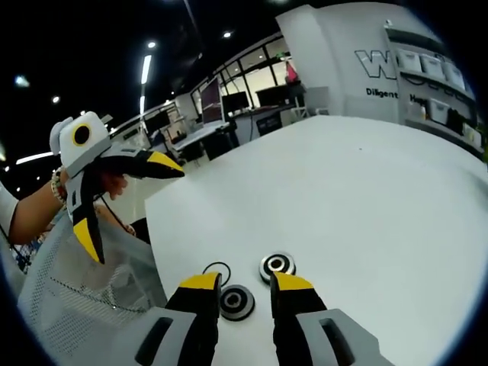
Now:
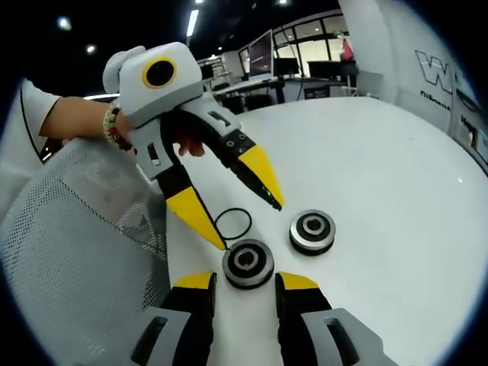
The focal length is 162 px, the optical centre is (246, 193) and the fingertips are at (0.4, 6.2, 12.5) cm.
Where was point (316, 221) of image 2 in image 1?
[278, 260]
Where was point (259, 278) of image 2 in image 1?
[245, 311]
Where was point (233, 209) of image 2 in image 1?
[214, 263]
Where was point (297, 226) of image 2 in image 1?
[264, 268]
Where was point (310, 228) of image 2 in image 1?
[274, 267]
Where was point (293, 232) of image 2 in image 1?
[262, 272]
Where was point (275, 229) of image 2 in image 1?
[248, 273]
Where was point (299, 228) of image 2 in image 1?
[265, 269]
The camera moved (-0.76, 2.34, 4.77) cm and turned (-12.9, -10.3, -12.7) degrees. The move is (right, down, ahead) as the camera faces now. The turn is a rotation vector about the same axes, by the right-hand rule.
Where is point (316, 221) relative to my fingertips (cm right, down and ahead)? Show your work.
Match in image 1: (278, 260)
Lens distortion: too large to triangulate
Depth by eye ≈ 13.1 cm
Right of the camera ≈ 6.2 cm
Down from the camera ≈ 2.5 cm
From the fingertips = (right, down, depth) − fingertips = (6.2, 2.5, 13.1) − (0.4, 6.2, 12.5) = (5.8, -3.7, 0.6) cm
Between the fingers? no
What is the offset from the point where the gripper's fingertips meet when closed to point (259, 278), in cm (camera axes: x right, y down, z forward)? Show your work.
Match in image 1: (245, 311)
Lens distortion: too large to triangulate
Depth by eye ≈ 10.8 cm
Right of the camera ≈ 1.0 cm
Down from the camera ≈ 6.3 cm
From the fingertips = (right, down, depth) − fingertips = (1.0, 6.3, 10.8) − (0.4, 6.2, 12.5) = (0.6, 0.1, -1.7) cm
Between the fingers? yes
